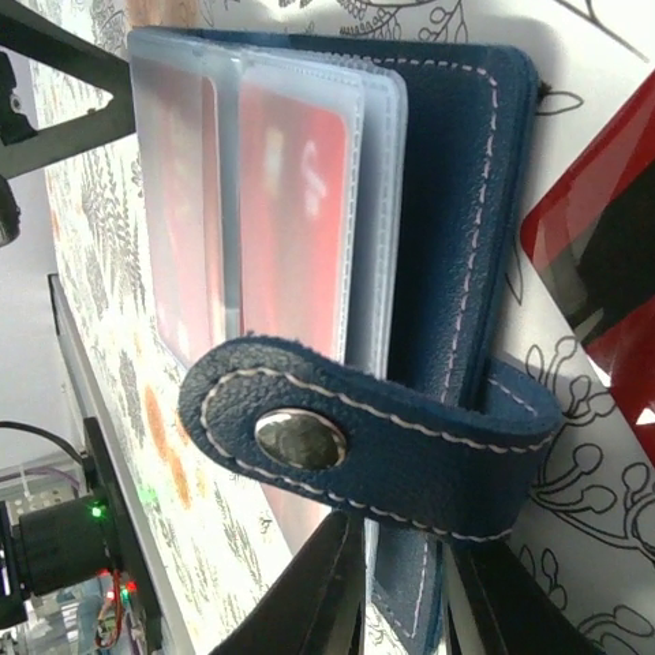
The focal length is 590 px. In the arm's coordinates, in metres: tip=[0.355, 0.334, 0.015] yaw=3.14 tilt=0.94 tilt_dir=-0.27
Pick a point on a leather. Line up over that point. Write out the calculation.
Leather: at (472, 82)
Where the gripper would land: (412, 541)
Gap right in the image: about 0.012 m
Gap up in the image: about 0.068 m
Image right, in the arm's axes = (cos(yaw), sin(yaw)) = (cos(3.14), sin(3.14)) = (-1.000, 0.002)
Image up, in the arm's axes = (-sin(yaw), cos(yaw)) = (-0.002, -1.000)
Move = gap right * image right + gap up * image up = 0.012 * (-1.000, 0.002) + 0.068 * (-0.002, -1.000) = (-0.012, -0.068) m
Target = tip + move = (0.355, 0.334) + (-0.012, -0.068) = (0.343, 0.266) m
Length of the move = sqrt((-0.012)^2 + (-0.068)^2) = 0.069 m
Lined up before the move (within 0.02 m)? 0.069 >= 0.02, so no
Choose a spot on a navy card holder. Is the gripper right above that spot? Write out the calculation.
Navy card holder: at (416, 446)
Where the gripper would land: (412, 541)
Gap right in the image: about 0.023 m
Gap up in the image: about 0.030 m
Image right, in the arm's axes = (cos(yaw), sin(yaw)) = (cos(3.14), sin(3.14)) = (-1.000, 0.002)
Image up, in the arm's axes = (-sin(yaw), cos(yaw)) = (-0.002, -1.000)
Move = gap right * image right + gap up * image up = 0.023 * (-1.000, 0.002) + 0.030 * (-0.002, -1.000) = (-0.023, -0.030) m
Target = tip + move = (0.355, 0.334) + (-0.023, -0.030) = (0.332, 0.304) m
Length of the move = sqrt((-0.023)^2 + (-0.030)^2) = 0.038 m
Lined up (within 0.02 m)? 0.038 >= 0.02, so no
